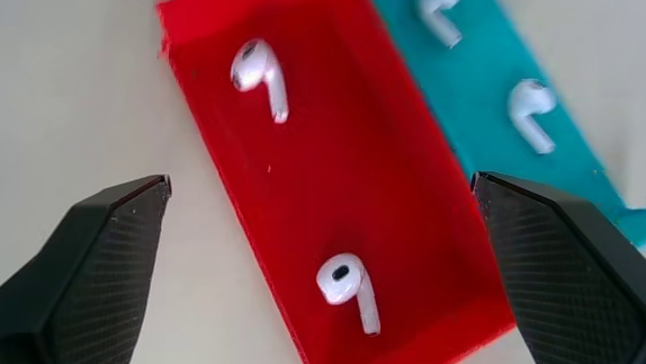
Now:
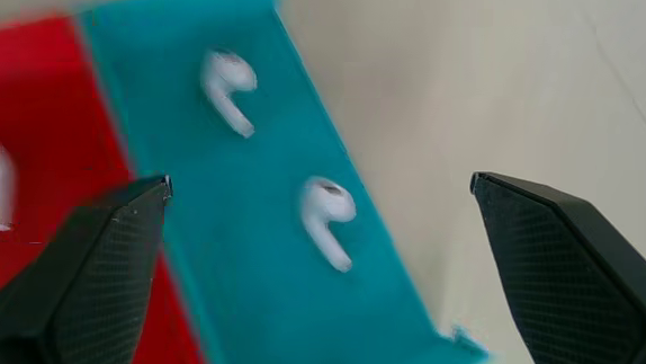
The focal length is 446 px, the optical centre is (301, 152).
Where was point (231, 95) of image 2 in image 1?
[439, 11]
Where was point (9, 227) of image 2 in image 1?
[286, 116]
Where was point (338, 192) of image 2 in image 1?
[540, 87]
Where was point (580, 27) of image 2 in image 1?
out of view
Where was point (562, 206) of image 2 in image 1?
on the gripper
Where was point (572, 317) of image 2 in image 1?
on the gripper
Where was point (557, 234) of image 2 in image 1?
on the gripper
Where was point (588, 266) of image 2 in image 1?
on the gripper
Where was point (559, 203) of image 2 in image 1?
on the gripper
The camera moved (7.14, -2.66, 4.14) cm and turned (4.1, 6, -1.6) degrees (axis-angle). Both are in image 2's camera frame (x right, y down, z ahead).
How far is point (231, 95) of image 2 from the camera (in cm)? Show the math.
Match in image 1: (439, 11)
Lens distortion: small
Corrected for the turn = (439, 11) rotated by (-4.1, -6, 1.6) degrees = (390, 52)
Parallax in x = 390 - 231 = 159 px
Pixels from centre = 390 - 301 = 89 px
Depth = (focal length * move right - pixels from centre * move ahead) / parallax = (446 * 7.14 - 89 * 4.14) / 159 = (3184.44 - 368.46) / 159 = 2815.98 / 159 = 17.7 cm
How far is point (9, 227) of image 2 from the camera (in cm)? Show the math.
Match in image 1: (286, 116)
Lens distortion: small
Corrected for the turn = (286, 116) rotated by (-4.1, -6, 1.6) degrees = (240, 147)
Parallax in x = 240 - 9 = 231 px
Pixels from centre = 240 - 301 = -61 px
Depth = (focal length * move right - pixels from centre * move ahead) / parallax = (446 * 7.14 - (-61) * 4.14) / 231 = (3184.44 - (-252.54)) / 231 = 3436.98 / 231 = 14.9 cm
